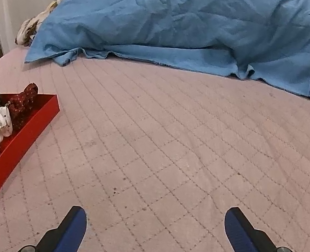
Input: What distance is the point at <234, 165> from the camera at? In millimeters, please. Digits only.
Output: 276
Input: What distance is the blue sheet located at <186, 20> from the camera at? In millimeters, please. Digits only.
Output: 530
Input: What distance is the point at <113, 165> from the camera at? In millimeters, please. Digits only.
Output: 270
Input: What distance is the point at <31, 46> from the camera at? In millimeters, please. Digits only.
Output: 606
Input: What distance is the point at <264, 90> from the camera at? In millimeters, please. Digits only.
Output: 478
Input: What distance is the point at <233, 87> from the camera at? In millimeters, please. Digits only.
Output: 472
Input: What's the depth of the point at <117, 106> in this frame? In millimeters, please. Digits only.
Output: 386
